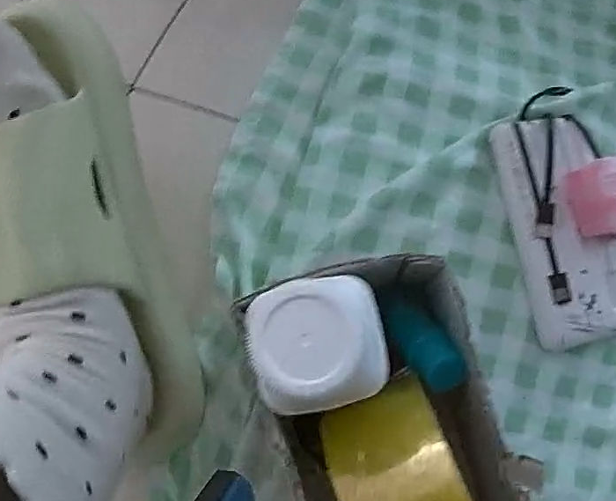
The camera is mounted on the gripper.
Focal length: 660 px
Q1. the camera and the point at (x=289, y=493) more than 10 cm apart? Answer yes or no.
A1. yes

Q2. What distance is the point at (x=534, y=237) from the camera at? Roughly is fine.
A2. Roughly 32 cm.

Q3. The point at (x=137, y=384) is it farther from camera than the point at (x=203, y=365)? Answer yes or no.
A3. no

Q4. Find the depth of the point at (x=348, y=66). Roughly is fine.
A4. Around 36 cm.

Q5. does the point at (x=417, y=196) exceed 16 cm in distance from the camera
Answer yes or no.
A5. yes

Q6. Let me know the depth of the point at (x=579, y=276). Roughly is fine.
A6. Looks like 31 cm.

